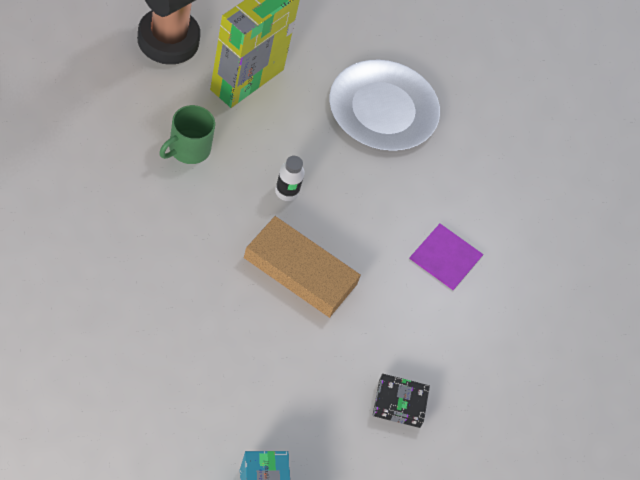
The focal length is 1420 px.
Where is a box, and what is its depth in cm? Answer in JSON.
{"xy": [251, 47], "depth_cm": 253.1}
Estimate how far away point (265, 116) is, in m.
2.656
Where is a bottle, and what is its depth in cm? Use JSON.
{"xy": [290, 179], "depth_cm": 250.9}
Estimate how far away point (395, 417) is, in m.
2.353
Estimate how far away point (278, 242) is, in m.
2.471
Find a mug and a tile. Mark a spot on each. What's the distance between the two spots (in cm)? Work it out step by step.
Mug: pixel (190, 135), depth ≈ 260.0 cm
Tile: pixel (446, 256), depth ≈ 255.1 cm
Difference across the image ≈ 51.6 cm
Depth difference = 260.0 - 255.1 = 4.9 cm
Straight-line distance = √(difference across the image² + depth difference²) = √(51.6² + 4.9²) = 51.8 cm
